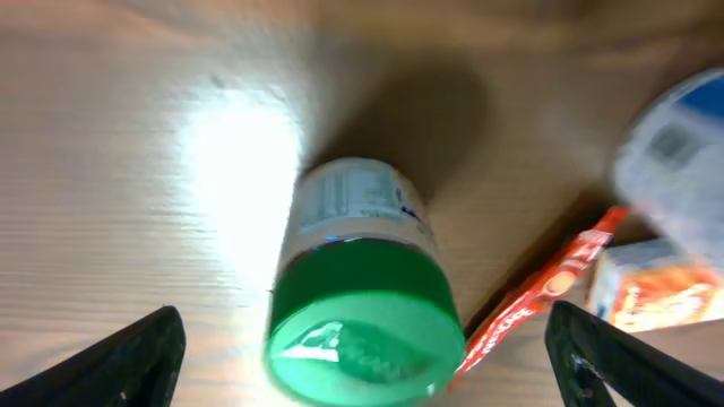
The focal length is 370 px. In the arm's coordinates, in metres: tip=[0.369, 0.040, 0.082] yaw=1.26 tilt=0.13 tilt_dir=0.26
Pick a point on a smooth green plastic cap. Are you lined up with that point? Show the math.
Smooth green plastic cap: pixel (362, 328)
Spot straight below the gripper: (356, 318)
Gap right in the picture ≈ 0.002 m
Gap up in the picture ≈ -0.004 m
Picture right, in the arm's axes = (cos(yaw), sin(yaw)) = (cos(1.26), sin(1.26)) = (0.306, 0.952)
Picture up, in the arm's axes = (-sin(yaw), cos(yaw)) = (-0.952, 0.306)
Move = gap right × picture right + gap up × picture up = 0.002 × (0.306, 0.952) + (-0.004) × (-0.952, 0.306) = (0.004, 0.001) m
Target = tip + move = (0.369, 0.040) + (0.004, 0.001) = (0.373, 0.041) m
Distance to move = √(0.004² + 0.001²) = 0.004 m
Lined up (within 0.02 m)? 0.004 < 0.02, so yes
